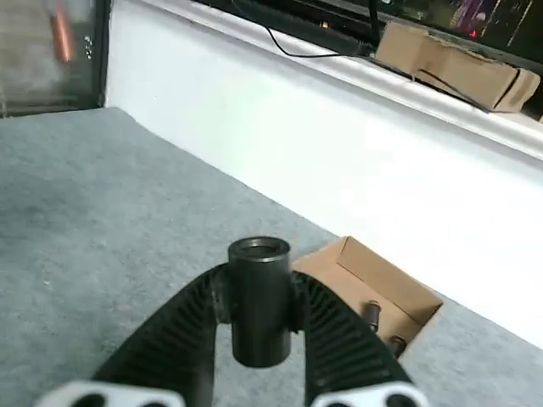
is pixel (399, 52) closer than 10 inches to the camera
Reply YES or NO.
NO
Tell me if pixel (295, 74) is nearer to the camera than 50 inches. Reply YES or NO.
YES
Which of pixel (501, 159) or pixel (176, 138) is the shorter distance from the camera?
Pixel (501, 159) is closer.
